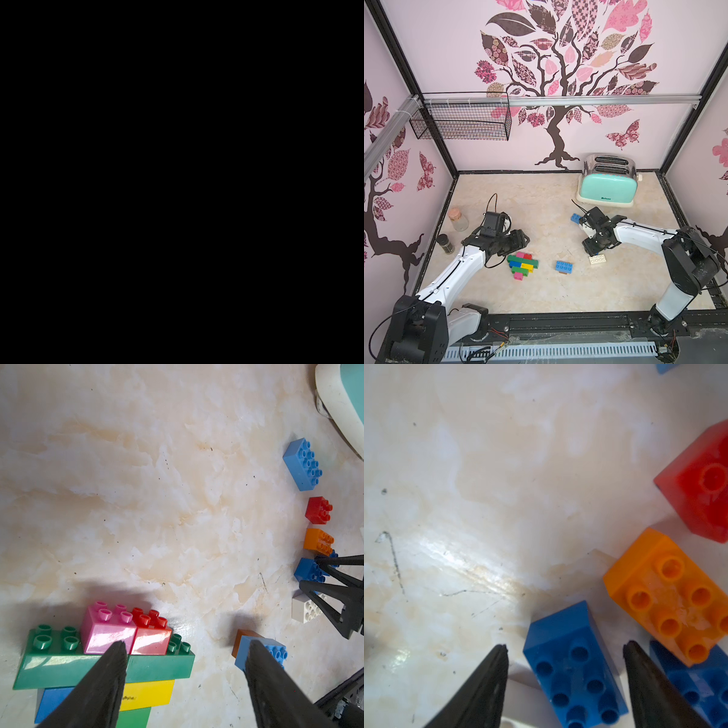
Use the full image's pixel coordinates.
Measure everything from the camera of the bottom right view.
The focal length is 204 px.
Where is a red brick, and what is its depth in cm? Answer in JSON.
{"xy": [722, 480], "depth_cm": 7.0}
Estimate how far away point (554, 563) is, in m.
0.101
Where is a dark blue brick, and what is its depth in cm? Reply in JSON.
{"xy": [575, 666], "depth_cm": 8.7}
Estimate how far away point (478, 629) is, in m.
0.109
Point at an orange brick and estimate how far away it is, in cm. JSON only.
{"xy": [675, 597], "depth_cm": 8.2}
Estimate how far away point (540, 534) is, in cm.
9.9
